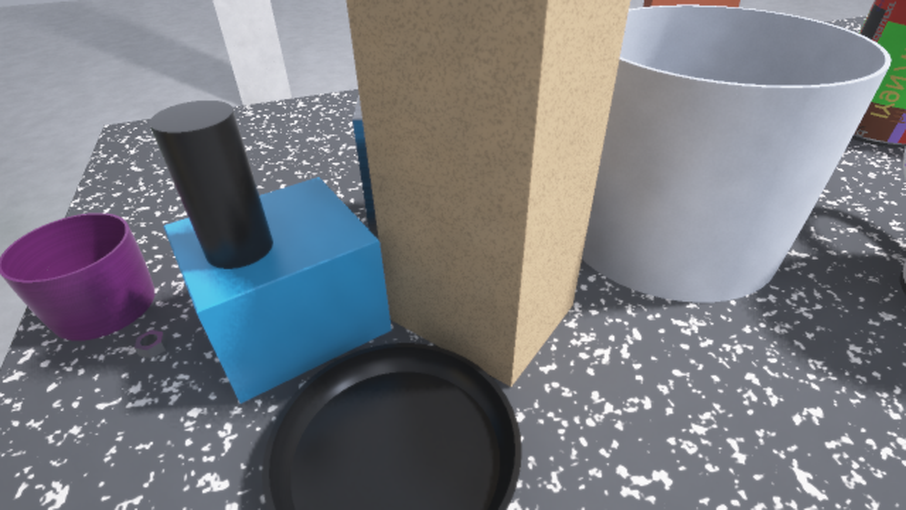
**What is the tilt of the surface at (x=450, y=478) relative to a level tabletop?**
0 deg

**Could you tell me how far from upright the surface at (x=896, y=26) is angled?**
0 deg

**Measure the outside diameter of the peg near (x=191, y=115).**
22 mm

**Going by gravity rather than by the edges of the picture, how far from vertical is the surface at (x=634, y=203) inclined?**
1 deg

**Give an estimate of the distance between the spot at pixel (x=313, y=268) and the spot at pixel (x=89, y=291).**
96 mm

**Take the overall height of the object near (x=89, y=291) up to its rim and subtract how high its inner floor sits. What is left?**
31 mm

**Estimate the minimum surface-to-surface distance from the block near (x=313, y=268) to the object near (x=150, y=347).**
16 mm

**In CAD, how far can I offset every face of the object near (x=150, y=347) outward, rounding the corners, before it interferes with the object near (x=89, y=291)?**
15 mm

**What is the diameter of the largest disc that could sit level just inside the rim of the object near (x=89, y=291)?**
42 mm

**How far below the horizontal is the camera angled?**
39 deg

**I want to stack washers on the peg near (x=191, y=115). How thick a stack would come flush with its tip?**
48 mm

